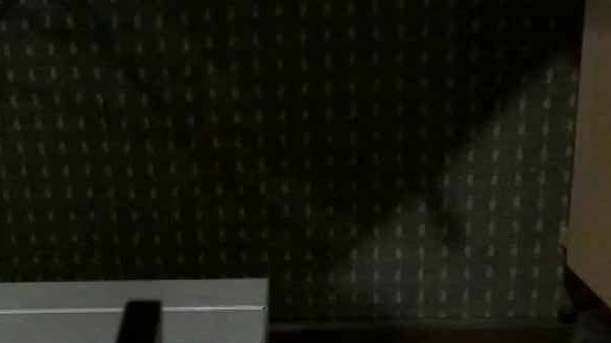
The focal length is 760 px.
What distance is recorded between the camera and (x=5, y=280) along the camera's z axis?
0.87 m

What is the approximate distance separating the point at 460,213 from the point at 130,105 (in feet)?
1.25

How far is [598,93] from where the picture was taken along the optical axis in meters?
0.70

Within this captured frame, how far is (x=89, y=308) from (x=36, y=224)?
0.859 ft

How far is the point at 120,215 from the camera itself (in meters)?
0.85

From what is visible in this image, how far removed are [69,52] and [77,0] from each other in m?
0.05

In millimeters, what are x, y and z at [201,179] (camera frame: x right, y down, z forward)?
(-117, 9, 844)

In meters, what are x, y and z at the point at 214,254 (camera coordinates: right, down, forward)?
(-0.105, 0.096, 0.863)

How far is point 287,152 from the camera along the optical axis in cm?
83.7

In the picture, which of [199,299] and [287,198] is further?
[287,198]

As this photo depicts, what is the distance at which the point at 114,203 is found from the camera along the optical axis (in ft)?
2.79

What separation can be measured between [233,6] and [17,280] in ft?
1.34

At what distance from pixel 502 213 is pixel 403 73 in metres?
0.19

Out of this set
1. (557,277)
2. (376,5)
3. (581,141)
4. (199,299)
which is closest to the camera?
(199,299)

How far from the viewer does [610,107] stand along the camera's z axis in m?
0.67

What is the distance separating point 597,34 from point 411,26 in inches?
7.06

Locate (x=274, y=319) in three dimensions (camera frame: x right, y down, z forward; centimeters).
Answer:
(-3.7, 17.4, 87.6)

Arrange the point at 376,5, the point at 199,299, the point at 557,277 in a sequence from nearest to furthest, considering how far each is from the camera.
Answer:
the point at 199,299, the point at 376,5, the point at 557,277

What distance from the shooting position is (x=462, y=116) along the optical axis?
0.83m

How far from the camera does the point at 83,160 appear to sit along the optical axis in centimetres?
83.9

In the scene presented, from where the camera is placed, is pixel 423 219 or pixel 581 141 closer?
pixel 581 141

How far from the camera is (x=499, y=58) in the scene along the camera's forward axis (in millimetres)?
816
